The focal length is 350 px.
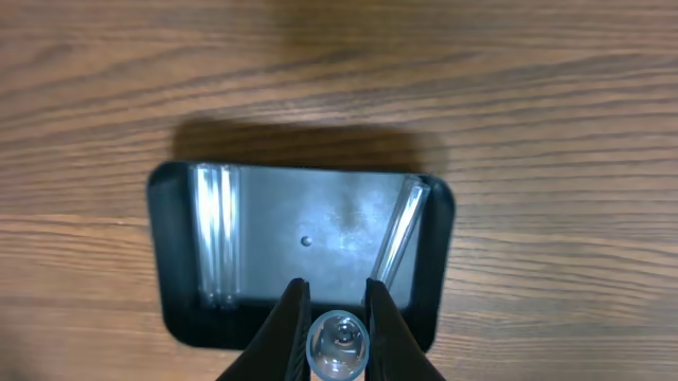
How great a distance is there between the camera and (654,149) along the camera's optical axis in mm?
227

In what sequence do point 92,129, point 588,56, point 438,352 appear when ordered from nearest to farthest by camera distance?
point 588,56, point 92,129, point 438,352

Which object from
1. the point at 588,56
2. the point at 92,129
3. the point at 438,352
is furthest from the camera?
the point at 438,352

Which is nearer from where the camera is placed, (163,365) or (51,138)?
(51,138)

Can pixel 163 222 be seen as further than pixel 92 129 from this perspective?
No

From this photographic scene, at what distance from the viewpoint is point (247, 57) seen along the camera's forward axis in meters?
0.221

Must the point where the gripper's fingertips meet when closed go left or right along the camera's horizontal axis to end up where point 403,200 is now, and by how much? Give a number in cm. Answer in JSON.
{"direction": "right", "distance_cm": 4.5}

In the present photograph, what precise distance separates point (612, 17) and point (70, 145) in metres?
0.362

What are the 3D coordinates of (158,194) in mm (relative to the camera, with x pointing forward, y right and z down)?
(210, -109, 0)

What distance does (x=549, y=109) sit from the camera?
223mm

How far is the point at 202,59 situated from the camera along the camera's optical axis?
0.730 feet

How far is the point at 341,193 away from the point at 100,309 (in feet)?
0.723

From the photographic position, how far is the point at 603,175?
0.765 ft

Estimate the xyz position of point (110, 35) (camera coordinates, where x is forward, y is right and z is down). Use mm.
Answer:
(220, -145, -102)

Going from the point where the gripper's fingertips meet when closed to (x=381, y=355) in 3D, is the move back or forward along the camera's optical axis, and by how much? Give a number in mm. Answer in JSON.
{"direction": "back", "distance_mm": 31}

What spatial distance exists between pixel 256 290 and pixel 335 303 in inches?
2.38

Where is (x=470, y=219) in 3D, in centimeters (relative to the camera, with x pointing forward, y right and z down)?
(24.5, 9.5, 1.8)

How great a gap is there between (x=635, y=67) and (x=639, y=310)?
0.180 m

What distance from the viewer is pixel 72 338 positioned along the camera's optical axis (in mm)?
289

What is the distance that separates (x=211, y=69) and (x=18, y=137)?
0.149m

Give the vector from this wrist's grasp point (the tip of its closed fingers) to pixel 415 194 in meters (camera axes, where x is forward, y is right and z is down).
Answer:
(0.138, 0.053, -0.030)

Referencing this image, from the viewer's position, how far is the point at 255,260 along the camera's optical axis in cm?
25.7

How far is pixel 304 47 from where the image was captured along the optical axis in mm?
218

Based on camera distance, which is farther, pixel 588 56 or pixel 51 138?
pixel 51 138

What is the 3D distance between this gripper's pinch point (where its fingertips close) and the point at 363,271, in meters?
0.160

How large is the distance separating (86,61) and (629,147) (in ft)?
1.188

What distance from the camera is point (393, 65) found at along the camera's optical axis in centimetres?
21.9
